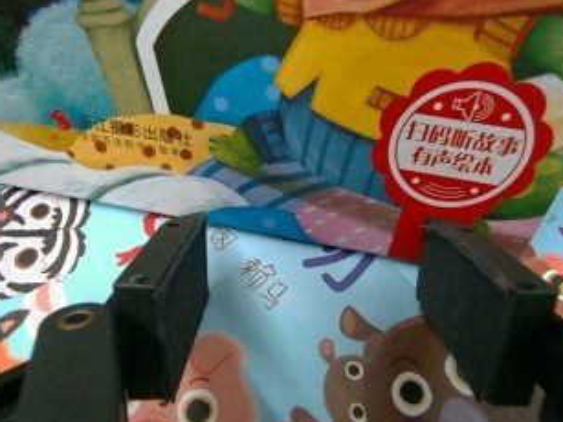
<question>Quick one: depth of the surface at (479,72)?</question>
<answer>Approx. 7.8 cm</answer>
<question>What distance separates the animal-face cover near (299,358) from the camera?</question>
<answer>Approx. 9.8 cm</answer>
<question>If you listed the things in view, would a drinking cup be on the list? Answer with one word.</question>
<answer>No</answer>
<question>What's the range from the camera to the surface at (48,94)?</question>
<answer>Approx. 9.9 cm</answer>
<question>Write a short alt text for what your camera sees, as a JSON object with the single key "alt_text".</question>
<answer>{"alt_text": "Two black gripper fingers over colourful illustrated children's books with Chinese text and cartoon animals"}</answer>
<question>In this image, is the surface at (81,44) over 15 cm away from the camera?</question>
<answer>Nope</answer>
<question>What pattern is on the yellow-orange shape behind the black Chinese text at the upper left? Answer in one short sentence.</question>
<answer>It has reddish-brown spots.</answer>
